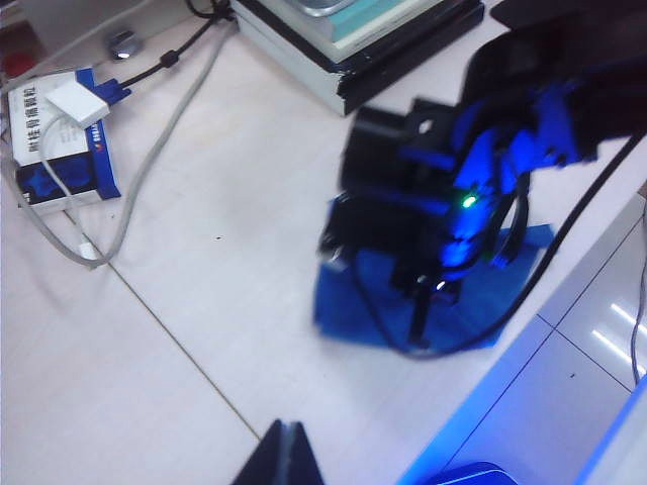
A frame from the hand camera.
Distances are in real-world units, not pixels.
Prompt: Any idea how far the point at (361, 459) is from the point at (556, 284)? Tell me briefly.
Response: The distance is about 274 mm.

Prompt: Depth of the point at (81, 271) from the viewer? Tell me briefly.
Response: I'd say 467 mm.

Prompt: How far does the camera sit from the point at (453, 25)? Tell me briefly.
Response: Looks like 638 mm.

